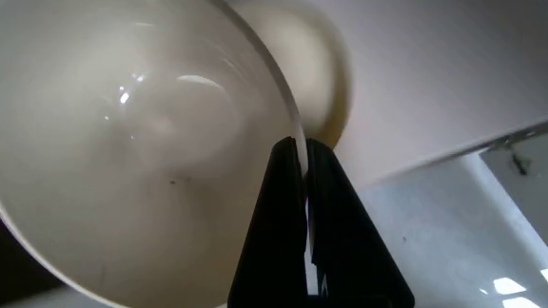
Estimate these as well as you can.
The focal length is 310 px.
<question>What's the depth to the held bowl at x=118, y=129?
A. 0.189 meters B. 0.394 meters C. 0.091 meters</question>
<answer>A.</answer>
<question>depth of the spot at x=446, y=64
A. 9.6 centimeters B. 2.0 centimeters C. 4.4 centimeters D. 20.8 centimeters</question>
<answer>D.</answer>
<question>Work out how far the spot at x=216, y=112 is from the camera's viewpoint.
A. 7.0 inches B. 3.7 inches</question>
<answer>A.</answer>
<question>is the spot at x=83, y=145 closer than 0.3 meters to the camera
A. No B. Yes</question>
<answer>B.</answer>
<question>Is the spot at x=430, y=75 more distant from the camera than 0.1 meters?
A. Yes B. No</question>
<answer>A.</answer>
